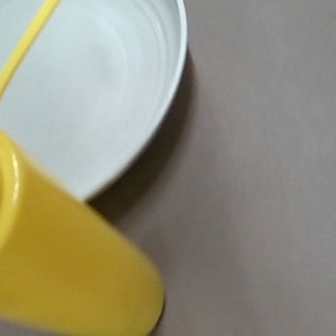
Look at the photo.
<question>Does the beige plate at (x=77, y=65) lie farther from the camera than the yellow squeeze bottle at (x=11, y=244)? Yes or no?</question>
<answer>yes</answer>
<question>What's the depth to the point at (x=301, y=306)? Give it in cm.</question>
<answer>22.1</answer>
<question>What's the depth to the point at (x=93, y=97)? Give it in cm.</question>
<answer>28.3</answer>
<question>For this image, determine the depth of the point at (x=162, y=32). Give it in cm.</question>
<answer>27.7</answer>
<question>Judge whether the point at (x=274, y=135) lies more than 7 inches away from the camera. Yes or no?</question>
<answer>yes</answer>
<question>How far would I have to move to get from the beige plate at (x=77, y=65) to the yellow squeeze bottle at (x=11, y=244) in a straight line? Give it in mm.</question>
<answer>197</answer>
